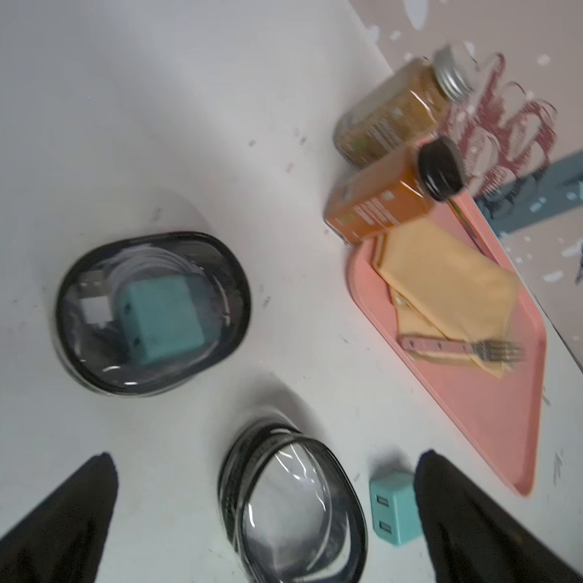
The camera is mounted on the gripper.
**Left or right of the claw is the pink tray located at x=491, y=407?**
Right.

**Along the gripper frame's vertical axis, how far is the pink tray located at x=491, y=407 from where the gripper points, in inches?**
Down 8.8 inches.

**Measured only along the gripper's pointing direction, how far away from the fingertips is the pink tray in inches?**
9.3 inches.

